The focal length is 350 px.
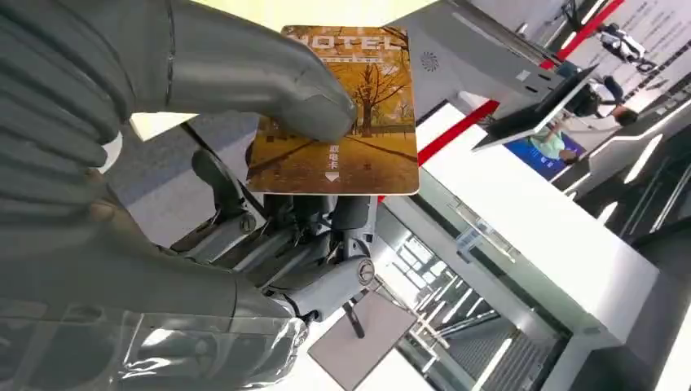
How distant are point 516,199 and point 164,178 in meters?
3.094

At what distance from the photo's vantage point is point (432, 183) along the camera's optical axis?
11.691ft

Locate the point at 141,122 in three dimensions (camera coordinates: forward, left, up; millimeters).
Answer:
(373, 217, 81)

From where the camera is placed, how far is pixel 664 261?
3396 millimetres

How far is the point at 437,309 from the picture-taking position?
408.7cm

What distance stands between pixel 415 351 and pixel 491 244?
4.150ft

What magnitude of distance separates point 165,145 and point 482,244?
307.6cm

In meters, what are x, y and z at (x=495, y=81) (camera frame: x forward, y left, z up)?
(1.362, -0.579, 0.452)

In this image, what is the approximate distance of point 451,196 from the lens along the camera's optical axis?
11.338ft

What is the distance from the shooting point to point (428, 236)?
420.5 centimetres

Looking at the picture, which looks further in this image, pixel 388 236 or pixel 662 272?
pixel 388 236

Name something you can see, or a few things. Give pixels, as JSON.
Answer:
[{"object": "card", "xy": [358, 123]}]

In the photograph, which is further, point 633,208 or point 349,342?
point 633,208

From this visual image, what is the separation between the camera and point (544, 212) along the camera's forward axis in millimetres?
3429

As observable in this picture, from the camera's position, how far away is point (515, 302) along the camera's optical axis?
3802 mm

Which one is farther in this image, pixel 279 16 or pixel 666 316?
pixel 666 316

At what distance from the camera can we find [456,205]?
3.470 metres

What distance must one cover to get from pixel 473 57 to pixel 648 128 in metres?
6.273
